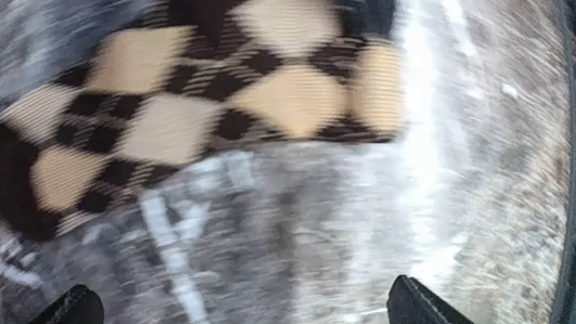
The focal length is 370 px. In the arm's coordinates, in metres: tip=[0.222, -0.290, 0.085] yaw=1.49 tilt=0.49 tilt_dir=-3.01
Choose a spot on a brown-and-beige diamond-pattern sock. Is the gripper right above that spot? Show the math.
Brown-and-beige diamond-pattern sock: at (260, 67)
Spot straight below the gripper: (263, 238)
Error right in the picture ~ 0.001 m
Error up in the picture ~ 0.076 m
Picture right, in the arm's axes = (cos(yaw), sin(yaw)) = (cos(1.49), sin(1.49)) = (0.081, 0.997)
Picture up, in the arm's axes = (-sin(yaw), cos(yaw)) = (-0.997, 0.081)
Move = error right * picture right + error up * picture up = 0.001 * (0.081, 0.997) + 0.076 * (-0.997, 0.081) = (-0.076, 0.007) m
New position = tip + move = (0.222, -0.290) + (-0.076, 0.007) = (0.146, -0.283) m
Distance to move = sqrt((-0.076)**2 + 0.007**2) = 0.076 m
Lined up (within 0.02 m)? 0.076 >= 0.02, so no
